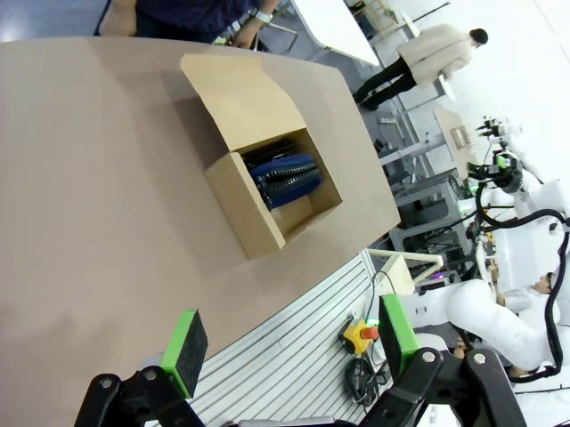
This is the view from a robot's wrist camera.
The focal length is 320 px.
Please report the distance between the lens and the yellow stop button at 361,334. Report lengths in centimeters. Roughly is fine. -> 88
What's the additional depth of the point at 527,52 compared with the point at 278,174? Report lengths in centimeters. Roughly is fine. -> 193
Does the point at 236,294 or the point at 96,142 sit farther from the camera? -> point at 236,294
depth from camera for the point at 191,92
Report lengths in centimeters. Roughly is fine. -> 59
distance from the point at 278,174 to the yellow stop button at 361,334? Report lengths in centimeters. Roughly is fine. -> 57
Report the depth value at the point at 459,124. Report lengths in centimeters. Roughly is fine. -> 263
